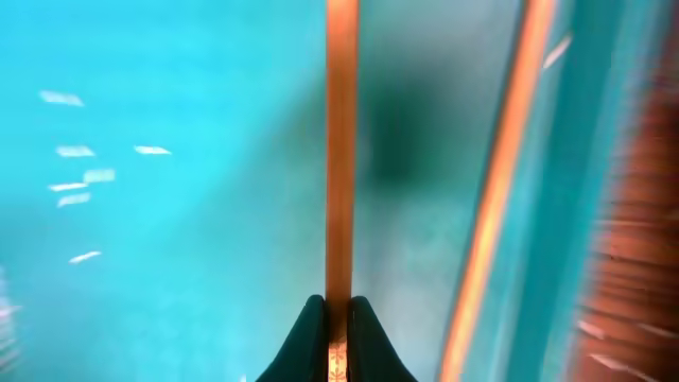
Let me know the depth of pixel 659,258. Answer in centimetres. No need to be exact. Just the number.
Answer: 12
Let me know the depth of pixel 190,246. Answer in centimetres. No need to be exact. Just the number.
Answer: 16
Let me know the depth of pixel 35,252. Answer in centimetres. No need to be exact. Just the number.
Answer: 18
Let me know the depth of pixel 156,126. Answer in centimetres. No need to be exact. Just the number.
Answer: 14
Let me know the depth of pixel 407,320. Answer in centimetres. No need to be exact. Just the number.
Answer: 14
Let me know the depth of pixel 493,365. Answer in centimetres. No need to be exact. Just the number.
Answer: 14
